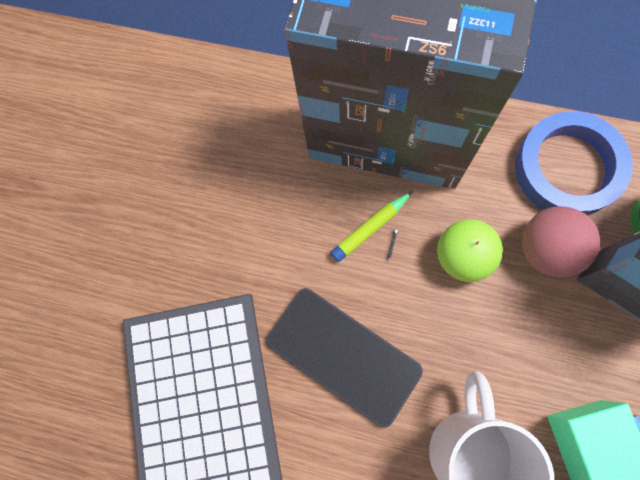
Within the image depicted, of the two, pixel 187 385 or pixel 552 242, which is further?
pixel 187 385

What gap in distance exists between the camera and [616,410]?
428mm

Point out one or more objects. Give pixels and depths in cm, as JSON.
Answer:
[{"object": "ball", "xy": [560, 241], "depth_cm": 45.1}]

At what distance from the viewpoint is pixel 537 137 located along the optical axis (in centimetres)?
51.8

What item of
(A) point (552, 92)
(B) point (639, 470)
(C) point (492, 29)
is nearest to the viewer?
(C) point (492, 29)

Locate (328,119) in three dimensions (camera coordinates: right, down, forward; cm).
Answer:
(0.8, -10.7, 45.2)

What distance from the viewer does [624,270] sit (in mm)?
429

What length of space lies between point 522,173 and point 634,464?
0.275 meters

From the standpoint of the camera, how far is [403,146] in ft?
1.531

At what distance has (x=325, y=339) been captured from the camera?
497 millimetres

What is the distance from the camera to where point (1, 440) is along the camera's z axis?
19.63 inches

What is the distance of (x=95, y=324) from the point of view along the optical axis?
52.1 centimetres

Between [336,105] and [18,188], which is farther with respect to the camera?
[18,188]

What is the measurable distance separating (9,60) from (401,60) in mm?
505

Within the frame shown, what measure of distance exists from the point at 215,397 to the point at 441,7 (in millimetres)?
379

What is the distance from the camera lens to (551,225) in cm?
45.8

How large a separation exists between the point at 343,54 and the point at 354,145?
145 millimetres

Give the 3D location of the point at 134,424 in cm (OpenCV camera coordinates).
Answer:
(-17.5, 17.4, 48.2)
